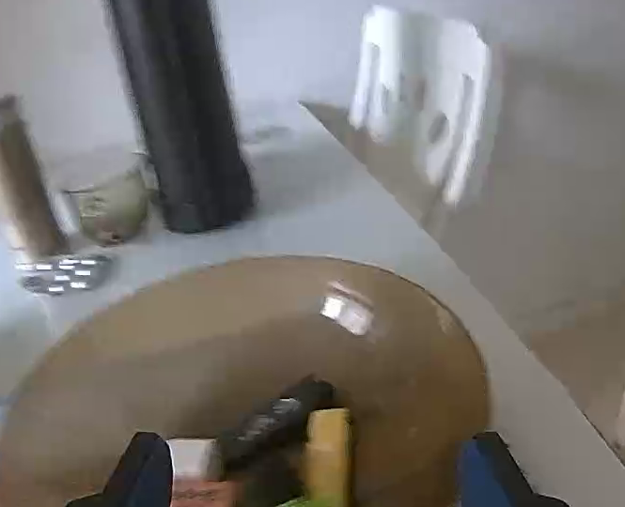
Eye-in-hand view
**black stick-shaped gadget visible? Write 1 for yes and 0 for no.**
1

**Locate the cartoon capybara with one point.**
I can't answer that: there isn't a cartoon capybara in the photo.

